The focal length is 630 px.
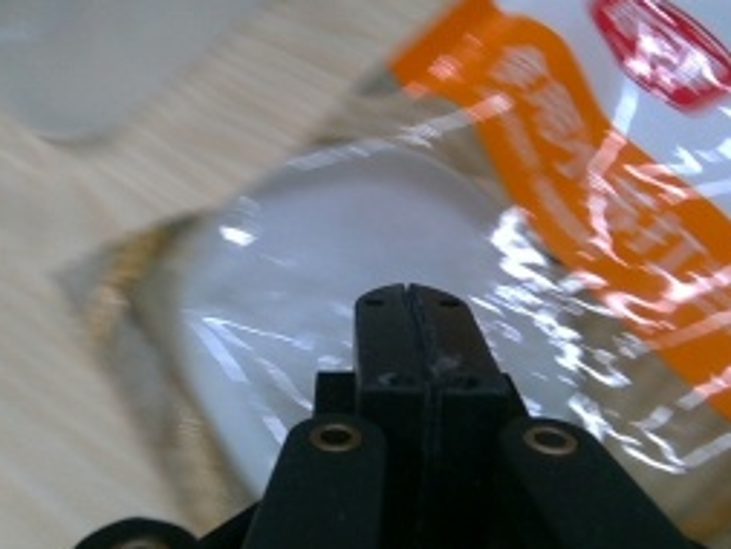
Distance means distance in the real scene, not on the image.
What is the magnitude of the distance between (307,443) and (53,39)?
0.13 metres

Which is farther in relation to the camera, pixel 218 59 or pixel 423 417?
pixel 218 59

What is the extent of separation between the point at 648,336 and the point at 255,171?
129mm

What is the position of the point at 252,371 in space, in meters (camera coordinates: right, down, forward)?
(-0.030, 0.026, 0.167)

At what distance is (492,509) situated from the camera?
0.07 metres

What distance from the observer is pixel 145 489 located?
0.15 metres

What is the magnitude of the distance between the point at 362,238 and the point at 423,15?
0.11 meters

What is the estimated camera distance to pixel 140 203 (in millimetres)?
194

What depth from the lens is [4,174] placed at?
195 millimetres

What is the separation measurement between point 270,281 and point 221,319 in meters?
0.02

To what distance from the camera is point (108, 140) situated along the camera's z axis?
0.20m

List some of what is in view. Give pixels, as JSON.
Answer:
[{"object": "bag", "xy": [657, 215]}]

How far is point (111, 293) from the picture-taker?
0.585ft

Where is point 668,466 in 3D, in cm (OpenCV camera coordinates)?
(7.9, 5.0, 16.4)

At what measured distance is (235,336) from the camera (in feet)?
0.56

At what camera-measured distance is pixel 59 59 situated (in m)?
0.16

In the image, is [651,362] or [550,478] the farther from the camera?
[651,362]

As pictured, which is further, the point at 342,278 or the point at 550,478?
the point at 342,278
